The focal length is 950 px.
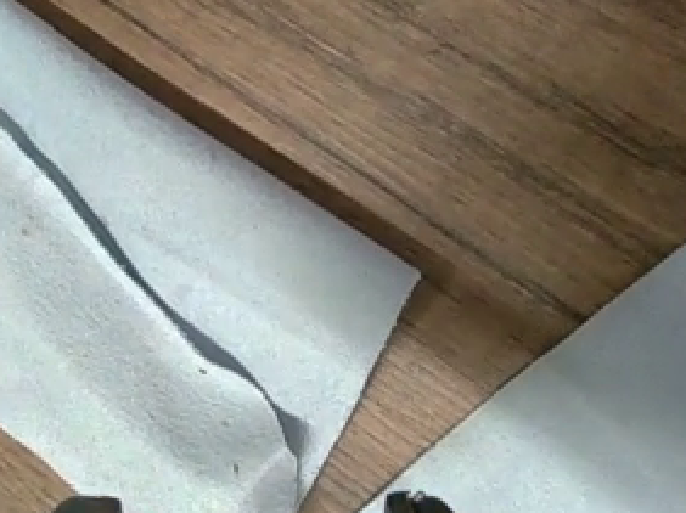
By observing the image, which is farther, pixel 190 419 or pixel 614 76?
pixel 190 419

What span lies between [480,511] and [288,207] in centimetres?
4.8

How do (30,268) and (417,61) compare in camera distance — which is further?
(30,268)

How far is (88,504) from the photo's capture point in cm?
8.9

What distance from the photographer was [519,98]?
0.115 m

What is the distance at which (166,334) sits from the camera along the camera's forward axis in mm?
137

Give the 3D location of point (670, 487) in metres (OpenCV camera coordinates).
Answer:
(0.039, 0.028, 0.121)

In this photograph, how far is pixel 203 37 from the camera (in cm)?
12.7

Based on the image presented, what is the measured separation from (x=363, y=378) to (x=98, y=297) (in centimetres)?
4.1

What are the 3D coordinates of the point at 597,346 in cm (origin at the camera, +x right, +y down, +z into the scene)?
(3.0, 1.1, 12.0)

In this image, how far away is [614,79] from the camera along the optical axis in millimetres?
111

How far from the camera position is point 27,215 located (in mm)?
139

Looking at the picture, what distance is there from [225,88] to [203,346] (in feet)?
0.121

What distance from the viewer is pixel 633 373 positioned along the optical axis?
4.69 inches

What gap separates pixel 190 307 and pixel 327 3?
1.84 inches

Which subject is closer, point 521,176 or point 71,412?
point 521,176

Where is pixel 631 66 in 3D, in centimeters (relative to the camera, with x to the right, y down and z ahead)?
(3.2, -2.2, 11.1)

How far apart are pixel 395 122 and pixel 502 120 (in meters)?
0.013

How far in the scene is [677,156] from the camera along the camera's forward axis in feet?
0.367

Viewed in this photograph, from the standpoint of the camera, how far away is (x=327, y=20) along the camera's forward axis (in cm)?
12.1
